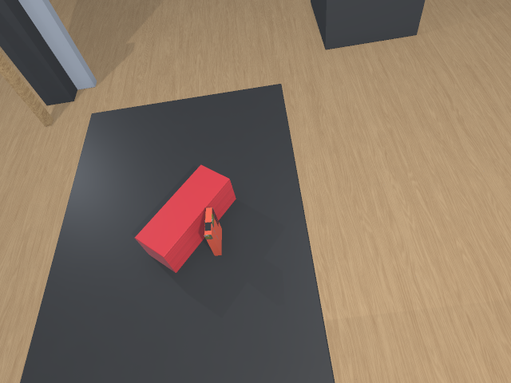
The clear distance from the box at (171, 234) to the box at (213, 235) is 0.8 cm.
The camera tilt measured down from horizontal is 54°.
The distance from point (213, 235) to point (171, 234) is 7.5 cm.
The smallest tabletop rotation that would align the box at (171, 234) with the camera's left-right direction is 55°.
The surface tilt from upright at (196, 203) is 90°.
